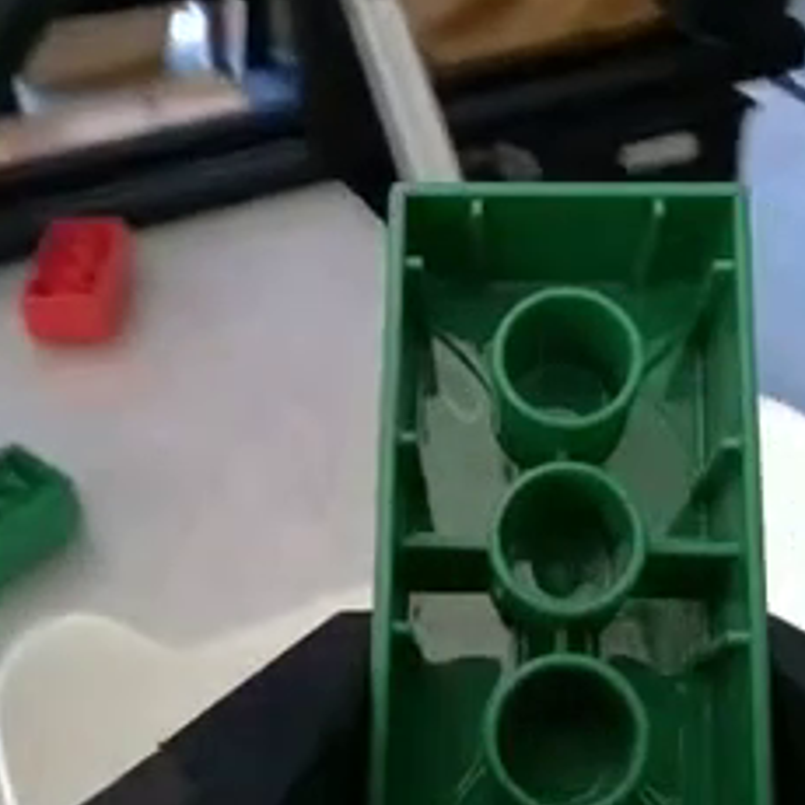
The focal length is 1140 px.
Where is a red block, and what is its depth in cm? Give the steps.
Location: (78, 271)
Edges: (29, 280), (131, 280)
Span in the image = 131 − 29 = 102 px
Actual span ≈ 4.3 cm
Depth = focal length × actual span / span in the image = 1140 × 4.3 / 102 = 48.1 cm
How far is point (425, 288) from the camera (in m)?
0.111
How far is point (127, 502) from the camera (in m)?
0.392
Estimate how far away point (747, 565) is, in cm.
9.4
